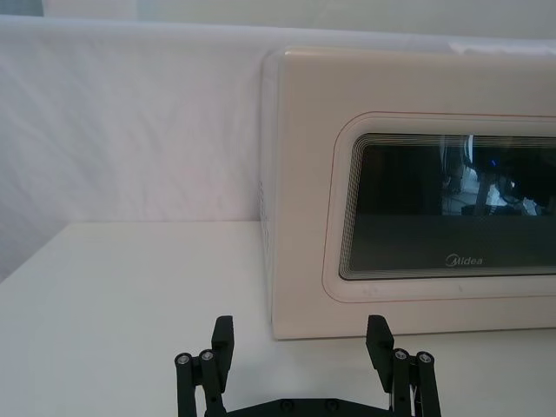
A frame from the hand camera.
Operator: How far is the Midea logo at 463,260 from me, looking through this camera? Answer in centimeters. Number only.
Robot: 29.5
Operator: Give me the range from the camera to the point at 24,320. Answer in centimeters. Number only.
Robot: 33.7
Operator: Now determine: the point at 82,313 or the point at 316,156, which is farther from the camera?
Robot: point at 82,313
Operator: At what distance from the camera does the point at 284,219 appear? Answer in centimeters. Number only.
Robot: 25.5
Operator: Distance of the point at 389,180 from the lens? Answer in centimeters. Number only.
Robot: 25.6
